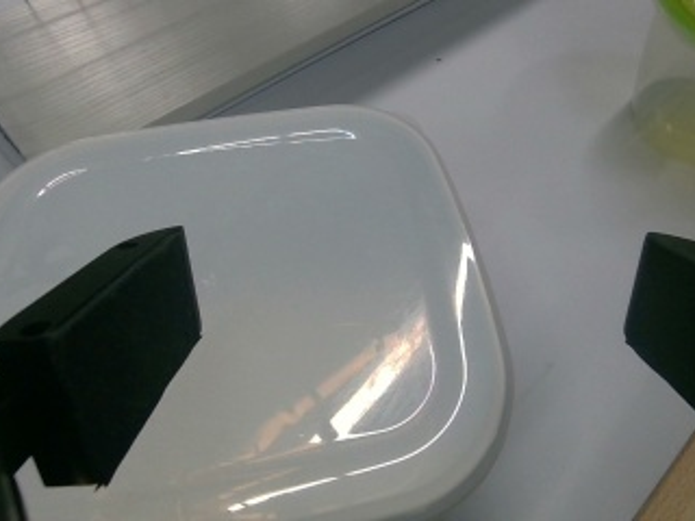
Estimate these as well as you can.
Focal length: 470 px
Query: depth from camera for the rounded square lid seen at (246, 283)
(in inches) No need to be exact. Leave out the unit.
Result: 7
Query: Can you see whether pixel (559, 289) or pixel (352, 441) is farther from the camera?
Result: pixel (559, 289)
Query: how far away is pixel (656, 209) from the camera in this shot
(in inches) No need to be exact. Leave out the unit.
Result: 8
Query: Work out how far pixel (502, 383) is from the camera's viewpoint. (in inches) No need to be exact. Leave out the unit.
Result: 6
